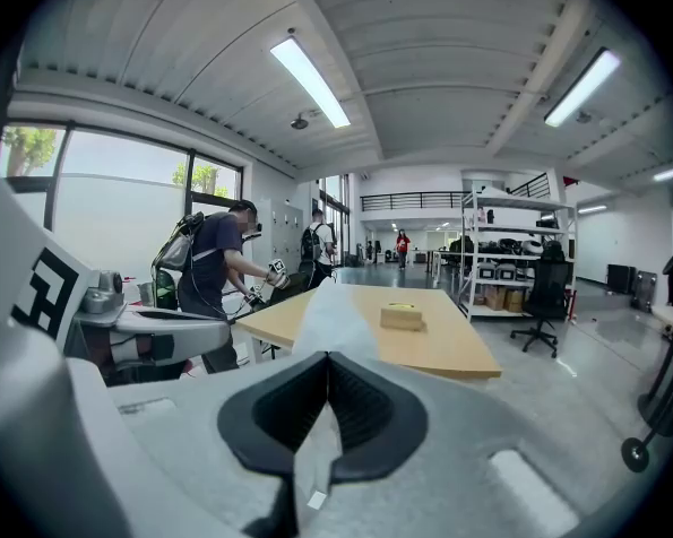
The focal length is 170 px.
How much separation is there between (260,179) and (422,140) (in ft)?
8.981

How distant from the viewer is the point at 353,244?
17.919 feet

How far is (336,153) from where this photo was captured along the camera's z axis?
276.2 centimetres

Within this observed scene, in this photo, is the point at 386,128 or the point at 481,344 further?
the point at 386,128

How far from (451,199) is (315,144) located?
3.998 metres

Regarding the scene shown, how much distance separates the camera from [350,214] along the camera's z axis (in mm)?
5280

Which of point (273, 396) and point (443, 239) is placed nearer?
point (273, 396)

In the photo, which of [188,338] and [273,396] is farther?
[188,338]

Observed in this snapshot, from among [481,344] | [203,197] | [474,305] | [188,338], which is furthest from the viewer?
[474,305]

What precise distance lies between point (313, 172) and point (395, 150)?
5.277 feet

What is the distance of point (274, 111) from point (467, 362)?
2732 mm

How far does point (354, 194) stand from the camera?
501.2 cm

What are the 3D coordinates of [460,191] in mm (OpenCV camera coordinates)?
(3595, -2200, 4070)

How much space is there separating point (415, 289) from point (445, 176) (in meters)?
4.686

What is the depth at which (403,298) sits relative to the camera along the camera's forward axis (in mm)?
1054

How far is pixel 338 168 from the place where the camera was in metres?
2.953

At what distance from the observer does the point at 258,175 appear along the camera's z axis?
2.444 meters

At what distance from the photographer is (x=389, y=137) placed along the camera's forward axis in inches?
87.97

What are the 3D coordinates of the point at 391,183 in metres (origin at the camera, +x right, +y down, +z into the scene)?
(1.676, -2.550, 4.691)

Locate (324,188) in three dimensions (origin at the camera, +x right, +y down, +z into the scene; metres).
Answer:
(-0.346, -2.319, 4.603)

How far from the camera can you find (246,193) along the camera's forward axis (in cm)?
240.5

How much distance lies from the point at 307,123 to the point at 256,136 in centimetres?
109.5

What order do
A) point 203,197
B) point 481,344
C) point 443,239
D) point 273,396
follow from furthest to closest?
point 443,239, point 203,197, point 481,344, point 273,396
